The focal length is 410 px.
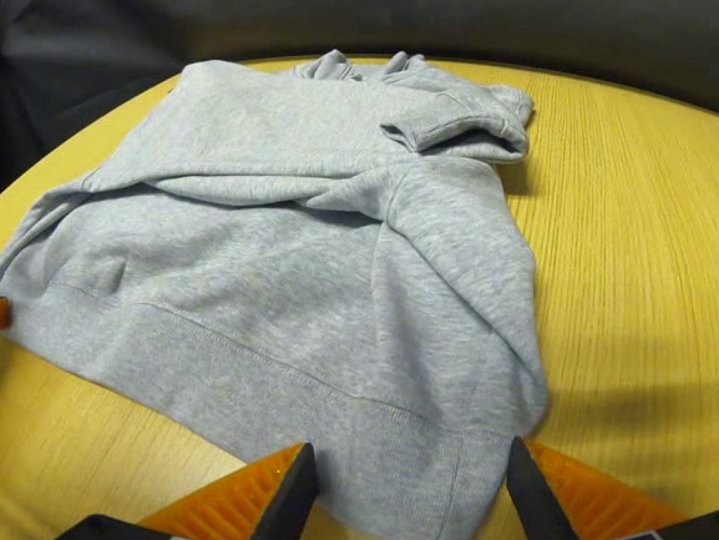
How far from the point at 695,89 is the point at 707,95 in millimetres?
21

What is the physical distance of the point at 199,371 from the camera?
0.165m

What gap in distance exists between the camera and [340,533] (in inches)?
4.50

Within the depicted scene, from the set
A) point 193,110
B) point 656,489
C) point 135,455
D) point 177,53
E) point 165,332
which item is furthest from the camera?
point 177,53

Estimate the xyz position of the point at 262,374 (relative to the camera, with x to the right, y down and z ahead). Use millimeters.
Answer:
(-42, 50, 162)

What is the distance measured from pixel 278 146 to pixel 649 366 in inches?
10.93

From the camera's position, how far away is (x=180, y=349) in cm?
17.4

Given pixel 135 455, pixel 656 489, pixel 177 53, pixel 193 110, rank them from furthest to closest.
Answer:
pixel 177 53 > pixel 193 110 > pixel 135 455 > pixel 656 489

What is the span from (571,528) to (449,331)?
0.102 meters

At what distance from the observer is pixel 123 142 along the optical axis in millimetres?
308

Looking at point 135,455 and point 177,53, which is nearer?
point 135,455

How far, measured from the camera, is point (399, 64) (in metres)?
0.395

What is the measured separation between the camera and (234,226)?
0.221 metres

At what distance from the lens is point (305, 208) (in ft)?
0.745

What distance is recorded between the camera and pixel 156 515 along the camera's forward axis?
0.083 m

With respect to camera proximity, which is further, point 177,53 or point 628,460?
point 177,53

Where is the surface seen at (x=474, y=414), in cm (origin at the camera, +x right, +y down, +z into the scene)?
(4.2, 6.1, 13.5)

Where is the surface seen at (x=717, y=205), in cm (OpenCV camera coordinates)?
(27.1, -6.2, 21.3)

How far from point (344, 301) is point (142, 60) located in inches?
30.28

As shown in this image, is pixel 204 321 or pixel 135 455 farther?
pixel 204 321

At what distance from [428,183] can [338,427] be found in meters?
0.133

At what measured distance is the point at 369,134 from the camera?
0.275m

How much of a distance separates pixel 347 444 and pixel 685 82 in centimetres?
59.4
